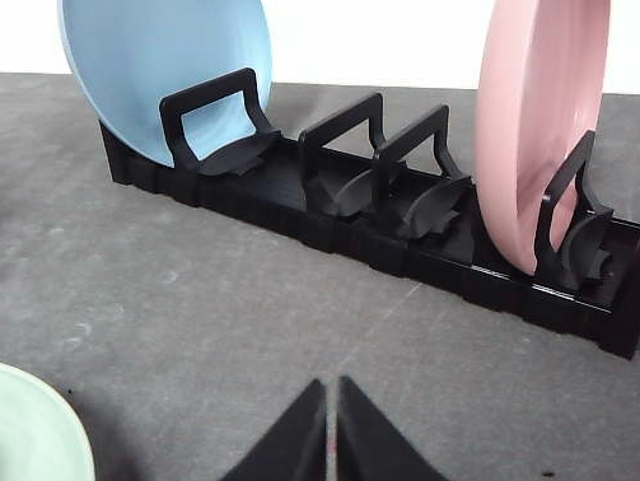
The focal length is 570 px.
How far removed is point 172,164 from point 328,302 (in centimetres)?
18.1

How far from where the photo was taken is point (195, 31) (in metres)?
0.490

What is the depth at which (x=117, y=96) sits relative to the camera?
0.426 meters

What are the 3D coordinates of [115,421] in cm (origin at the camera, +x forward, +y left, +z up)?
(26.8, 9.5, -8.5)

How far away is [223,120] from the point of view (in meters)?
0.505

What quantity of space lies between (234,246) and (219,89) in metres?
0.144

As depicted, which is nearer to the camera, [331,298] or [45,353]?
[45,353]

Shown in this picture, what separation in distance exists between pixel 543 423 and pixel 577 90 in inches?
9.20

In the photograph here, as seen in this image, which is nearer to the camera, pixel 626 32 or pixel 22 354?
pixel 22 354

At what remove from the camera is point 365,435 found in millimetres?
96

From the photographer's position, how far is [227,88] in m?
0.474

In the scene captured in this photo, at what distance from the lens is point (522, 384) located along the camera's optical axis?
284 millimetres

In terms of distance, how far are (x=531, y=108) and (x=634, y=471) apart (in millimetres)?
210

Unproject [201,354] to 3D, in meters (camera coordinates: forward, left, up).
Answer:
(0.306, 0.063, -0.061)

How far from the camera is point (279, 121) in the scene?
0.603 meters

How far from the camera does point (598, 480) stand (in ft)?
0.780

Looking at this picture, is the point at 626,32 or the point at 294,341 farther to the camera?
the point at 626,32
